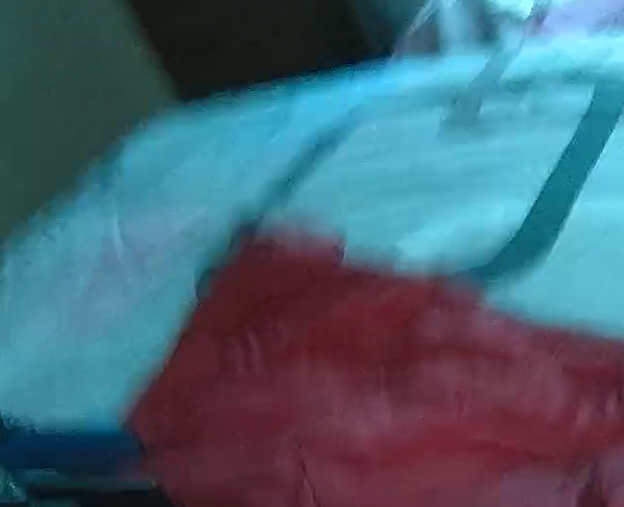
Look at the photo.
less depth (pixel <591, 4> vs pixel <183, 107>) - Pixel <591, 4>
pixel <558, 66> vs pixel <352, 400> closest - Pixel <352, 400>
which nearer pixel <297, 156> or pixel <589, 191> - Pixel <589, 191>
distance pixel <591, 4> to pixel <352, 400> - 0.60 metres
lens-to-pixel <531, 267> distance - 0.35 metres
distance between pixel <589, 191> and pixel <558, 66> - 0.21 metres
